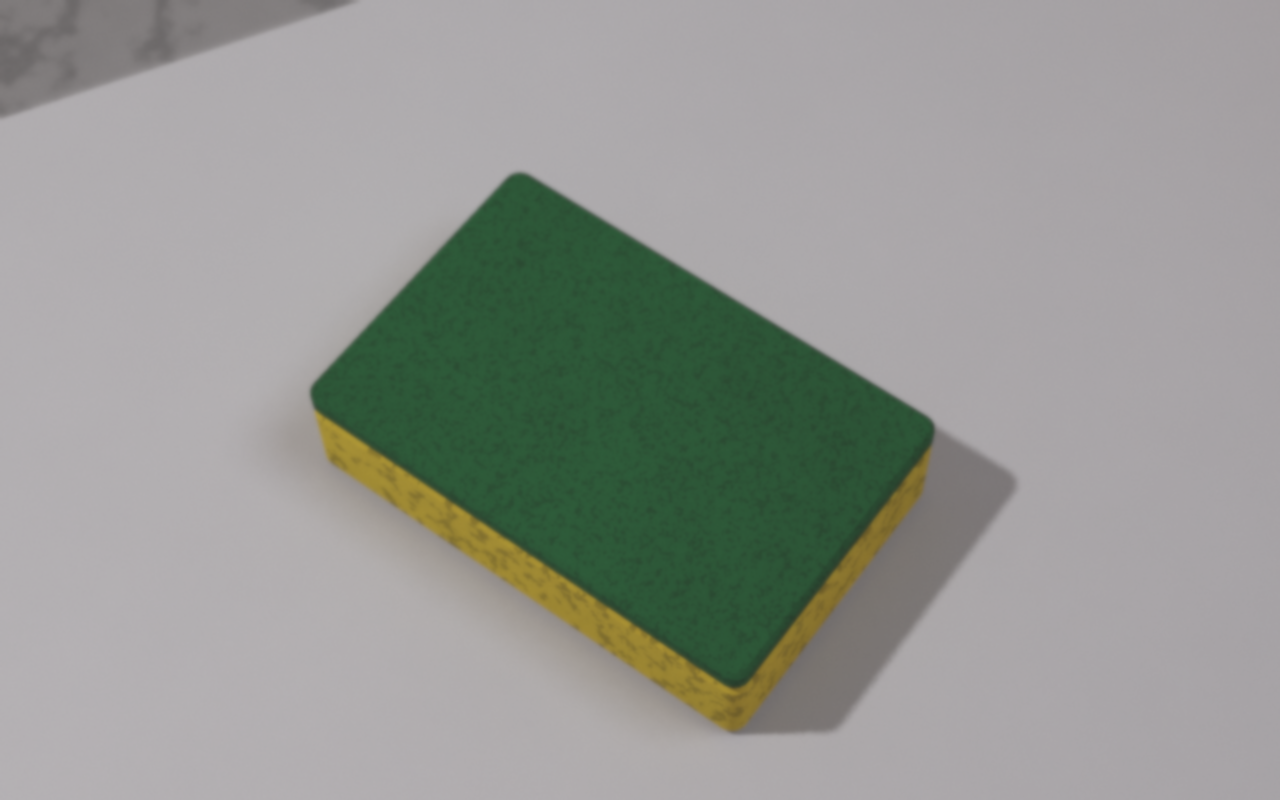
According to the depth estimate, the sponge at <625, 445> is 46.7 centimetres from the camera.
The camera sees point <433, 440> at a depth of 46.8 centimetres.
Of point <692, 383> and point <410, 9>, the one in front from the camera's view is point <692, 383>.
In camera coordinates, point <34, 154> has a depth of 54.2 centimetres.
